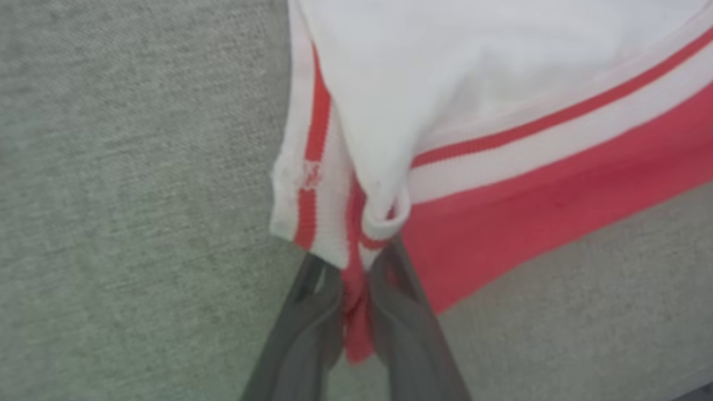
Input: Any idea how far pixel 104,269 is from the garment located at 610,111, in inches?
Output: approx 5.8 inches
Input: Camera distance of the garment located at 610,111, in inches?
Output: Close to 4.9 inches.
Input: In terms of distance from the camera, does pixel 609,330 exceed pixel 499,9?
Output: yep
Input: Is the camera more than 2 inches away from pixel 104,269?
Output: yep
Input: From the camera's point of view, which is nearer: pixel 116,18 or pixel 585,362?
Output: Pixel 116,18 is closer.
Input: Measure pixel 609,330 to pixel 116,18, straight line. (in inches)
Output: Somewhere around 6.8 inches.
